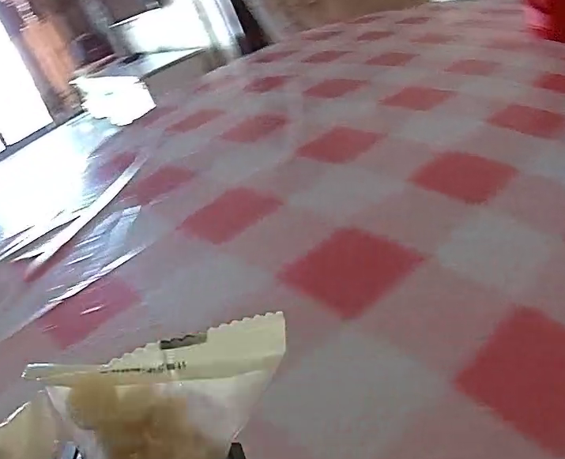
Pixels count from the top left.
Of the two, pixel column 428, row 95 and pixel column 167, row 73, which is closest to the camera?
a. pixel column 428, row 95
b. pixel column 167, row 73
a
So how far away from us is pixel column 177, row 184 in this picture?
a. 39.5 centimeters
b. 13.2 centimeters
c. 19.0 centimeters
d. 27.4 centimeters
a
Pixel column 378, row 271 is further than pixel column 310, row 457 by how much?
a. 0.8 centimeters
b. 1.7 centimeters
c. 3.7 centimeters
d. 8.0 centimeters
d
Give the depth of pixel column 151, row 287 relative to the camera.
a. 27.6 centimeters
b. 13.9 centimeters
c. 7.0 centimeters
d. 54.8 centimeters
a
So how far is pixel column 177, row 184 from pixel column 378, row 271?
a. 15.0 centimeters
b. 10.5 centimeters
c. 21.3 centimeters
c
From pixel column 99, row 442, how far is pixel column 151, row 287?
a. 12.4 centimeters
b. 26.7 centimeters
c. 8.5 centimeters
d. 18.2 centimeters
d
